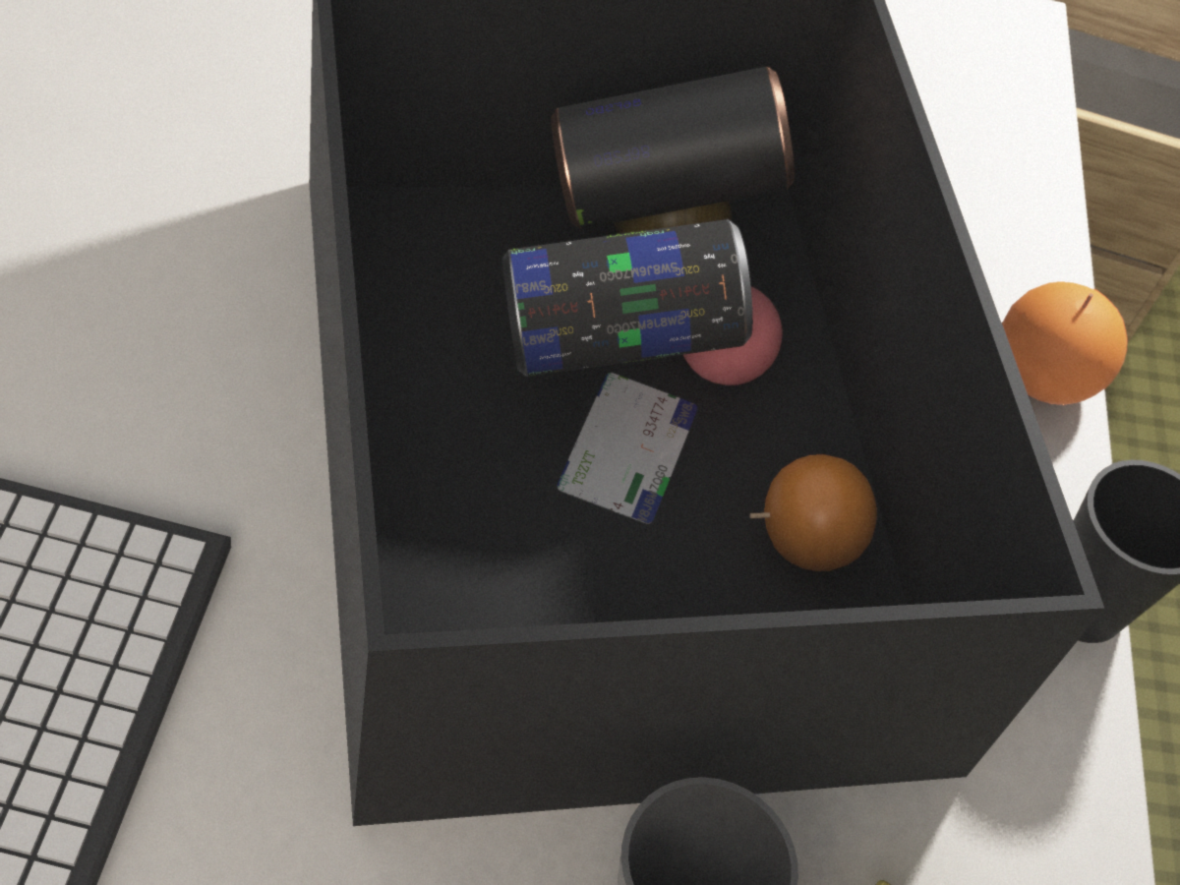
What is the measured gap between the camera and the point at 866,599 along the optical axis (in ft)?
2.832

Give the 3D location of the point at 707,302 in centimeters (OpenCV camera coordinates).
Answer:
(5.9, -7.0, 82.8)

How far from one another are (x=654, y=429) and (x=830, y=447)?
0.099 meters

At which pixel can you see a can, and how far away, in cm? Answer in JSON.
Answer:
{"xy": [628, 297], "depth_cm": 82.5}

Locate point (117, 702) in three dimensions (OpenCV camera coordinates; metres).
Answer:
(-0.215, 0.118, 0.754)

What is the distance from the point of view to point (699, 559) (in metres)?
0.862

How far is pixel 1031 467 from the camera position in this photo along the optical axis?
72.4 cm

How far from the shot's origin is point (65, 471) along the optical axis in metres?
0.838

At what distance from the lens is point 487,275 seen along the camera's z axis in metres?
0.951

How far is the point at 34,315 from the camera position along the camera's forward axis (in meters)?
0.891

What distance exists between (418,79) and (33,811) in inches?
17.10

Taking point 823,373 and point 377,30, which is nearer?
point 377,30

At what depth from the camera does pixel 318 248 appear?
893 mm

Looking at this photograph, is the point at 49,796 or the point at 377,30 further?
the point at 377,30

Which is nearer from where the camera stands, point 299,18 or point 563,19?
point 563,19

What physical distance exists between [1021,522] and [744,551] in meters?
0.175

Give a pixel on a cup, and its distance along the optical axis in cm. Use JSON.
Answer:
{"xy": [1138, 530], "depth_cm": 86.2}

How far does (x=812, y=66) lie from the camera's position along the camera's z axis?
0.948 metres

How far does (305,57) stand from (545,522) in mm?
366
